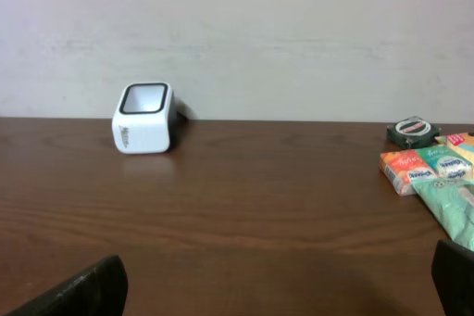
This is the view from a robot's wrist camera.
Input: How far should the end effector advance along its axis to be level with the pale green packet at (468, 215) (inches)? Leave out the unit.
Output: 7.8
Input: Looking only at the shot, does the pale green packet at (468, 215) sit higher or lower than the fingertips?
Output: higher
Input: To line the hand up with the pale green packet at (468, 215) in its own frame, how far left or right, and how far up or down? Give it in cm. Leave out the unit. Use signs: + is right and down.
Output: [21.0, 10.9]
